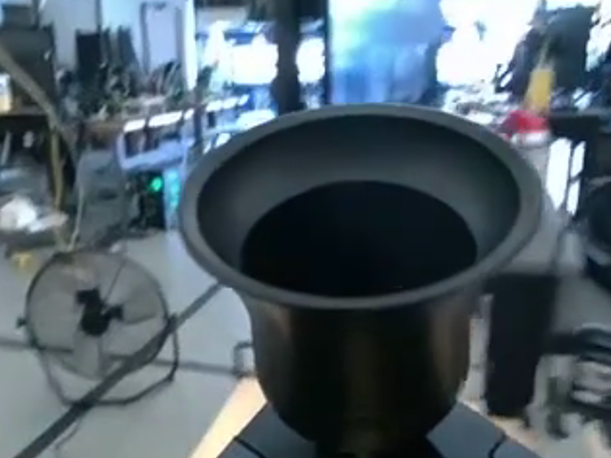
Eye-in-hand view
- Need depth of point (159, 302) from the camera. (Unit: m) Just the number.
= 2.42
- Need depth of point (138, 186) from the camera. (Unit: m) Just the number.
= 4.67
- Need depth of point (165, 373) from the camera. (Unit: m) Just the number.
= 2.62
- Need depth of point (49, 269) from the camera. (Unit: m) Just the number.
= 2.34
